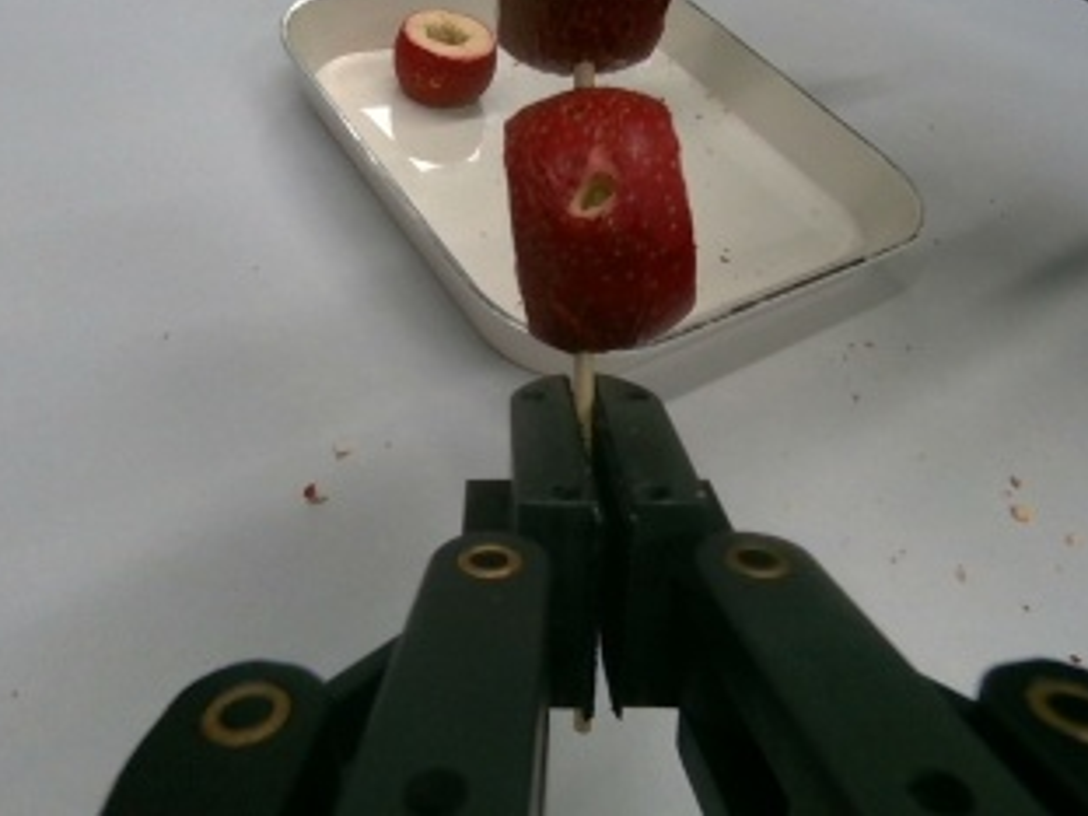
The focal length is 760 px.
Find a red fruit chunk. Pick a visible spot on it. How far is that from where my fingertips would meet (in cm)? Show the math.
Where the fingertips would meet: at (565, 446), depth: about 11.4 cm
Red fruit chunk: at (596, 180), depth: about 7.8 cm
Ahead = object depth - fingertip depth = 7.8 - 11.4 = -3.6 cm
Right of the fingertips: about 0.0 cm
Down from the fingertips: about -3.0 cm
Total distance = sqrt(ahead^2 + right^2 + down^2) = sqrt((-3.6)^2 + 0.0^2 + (-3.0)^2) = 4.7 cm
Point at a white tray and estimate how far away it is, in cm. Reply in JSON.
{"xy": [806, 208], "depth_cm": 23.2}
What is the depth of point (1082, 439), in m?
0.20
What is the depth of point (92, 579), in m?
0.12
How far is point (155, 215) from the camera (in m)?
0.18
